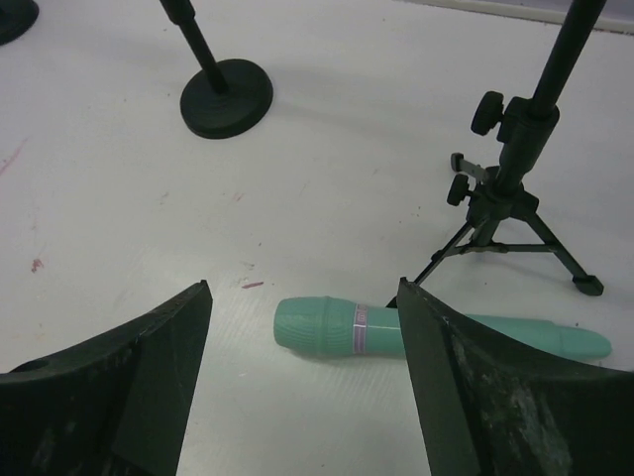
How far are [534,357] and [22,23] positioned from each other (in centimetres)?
80.2

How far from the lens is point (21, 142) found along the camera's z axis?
49.2 cm

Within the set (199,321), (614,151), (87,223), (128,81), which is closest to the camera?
(199,321)

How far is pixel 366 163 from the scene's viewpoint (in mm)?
385

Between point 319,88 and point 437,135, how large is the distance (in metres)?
0.145

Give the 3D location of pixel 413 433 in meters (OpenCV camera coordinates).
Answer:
(0.068, 0.141, 0.281)

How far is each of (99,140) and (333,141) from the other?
28.9 cm

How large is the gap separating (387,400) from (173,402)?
0.219 metres

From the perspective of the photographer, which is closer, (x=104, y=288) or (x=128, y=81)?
(x=104, y=288)

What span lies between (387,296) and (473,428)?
248mm

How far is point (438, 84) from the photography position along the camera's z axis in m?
0.411

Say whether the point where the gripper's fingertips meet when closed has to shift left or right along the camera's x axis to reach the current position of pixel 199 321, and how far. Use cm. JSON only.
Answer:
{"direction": "left", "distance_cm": 3.5}

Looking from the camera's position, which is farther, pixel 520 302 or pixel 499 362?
pixel 520 302

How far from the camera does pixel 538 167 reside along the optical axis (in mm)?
351

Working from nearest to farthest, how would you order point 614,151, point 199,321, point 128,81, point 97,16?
point 199,321 → point 614,151 → point 128,81 → point 97,16

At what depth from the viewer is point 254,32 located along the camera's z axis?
500mm

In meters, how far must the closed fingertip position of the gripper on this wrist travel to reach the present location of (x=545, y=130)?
0.137

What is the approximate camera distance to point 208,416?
1.022 feet

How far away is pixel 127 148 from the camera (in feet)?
1.489

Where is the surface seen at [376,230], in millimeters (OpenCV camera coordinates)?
(52, -9, 353)

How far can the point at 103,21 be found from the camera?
1.877 ft

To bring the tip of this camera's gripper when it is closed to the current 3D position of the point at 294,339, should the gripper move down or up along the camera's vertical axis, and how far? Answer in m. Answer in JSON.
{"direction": "down", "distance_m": 0.054}

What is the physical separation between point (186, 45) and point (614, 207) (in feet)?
1.709

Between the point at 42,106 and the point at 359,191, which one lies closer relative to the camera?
the point at 359,191

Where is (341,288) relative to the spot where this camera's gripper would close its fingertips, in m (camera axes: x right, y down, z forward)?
(0.025, 0.022, 0.188)

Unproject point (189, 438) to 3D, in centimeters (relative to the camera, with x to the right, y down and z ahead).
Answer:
(-10.4, 15.8, 30.7)

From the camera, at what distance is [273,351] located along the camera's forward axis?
324 mm
